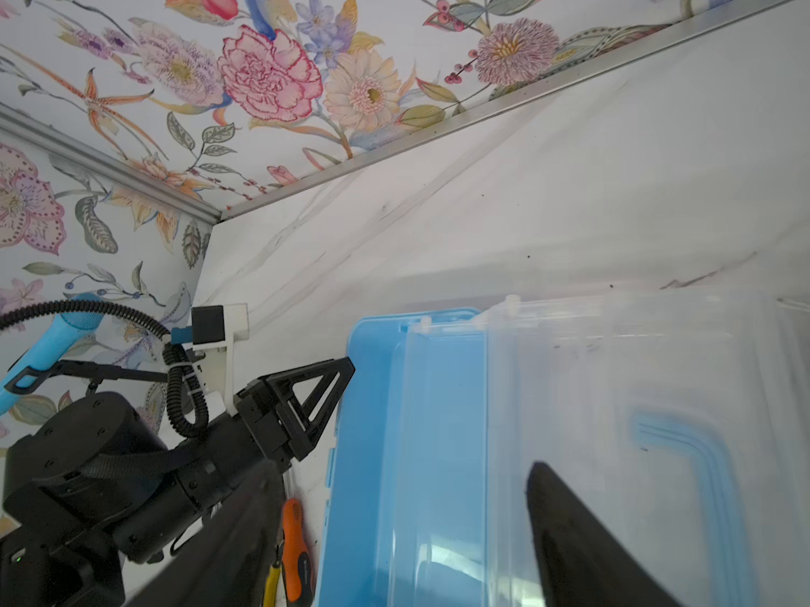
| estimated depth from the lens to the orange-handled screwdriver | 15.2 inches |
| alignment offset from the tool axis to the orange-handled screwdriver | 4.2 inches to the left, then 13.4 inches down |
